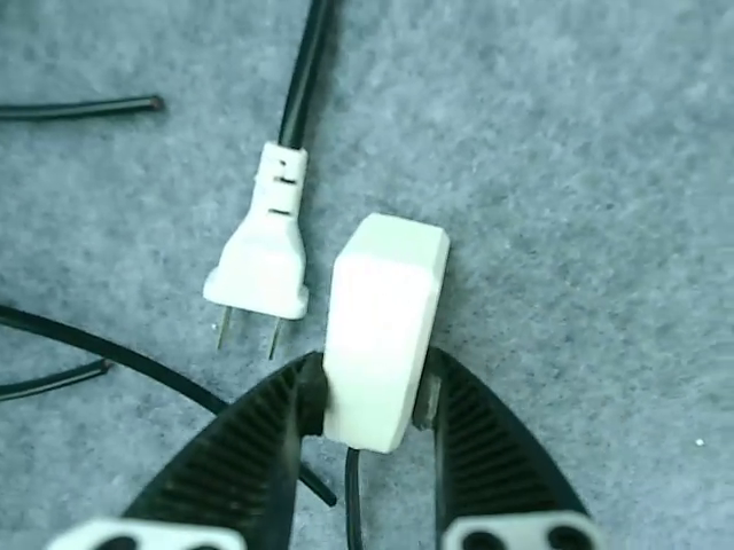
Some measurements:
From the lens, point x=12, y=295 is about 13.4 centimetres away.
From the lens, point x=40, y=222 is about 12.5 centimetres away.
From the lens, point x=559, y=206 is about 12.5 centimetres away.
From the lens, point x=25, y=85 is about 11.2 centimetres away.
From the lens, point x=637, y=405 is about 15.3 centimetres away.
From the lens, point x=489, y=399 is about 10.8 centimetres away.
